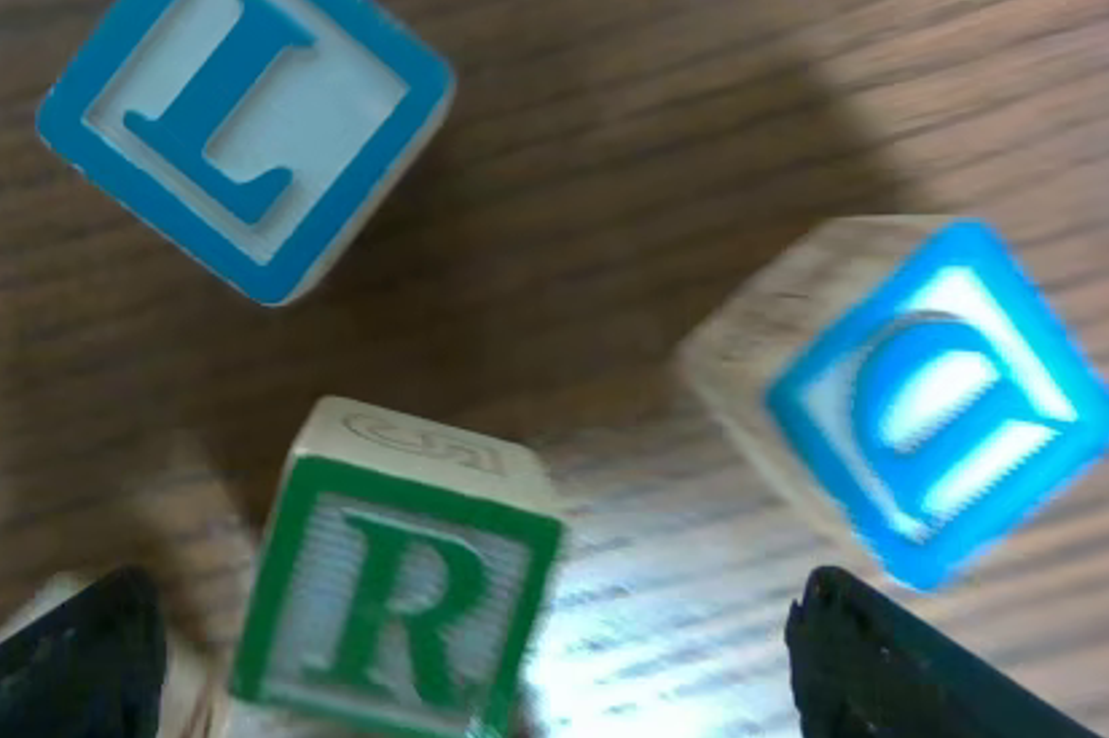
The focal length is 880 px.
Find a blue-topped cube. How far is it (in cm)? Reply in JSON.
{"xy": [245, 103], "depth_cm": 8.4}
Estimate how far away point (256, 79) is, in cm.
8.4
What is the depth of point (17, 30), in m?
0.111
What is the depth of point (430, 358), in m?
0.118
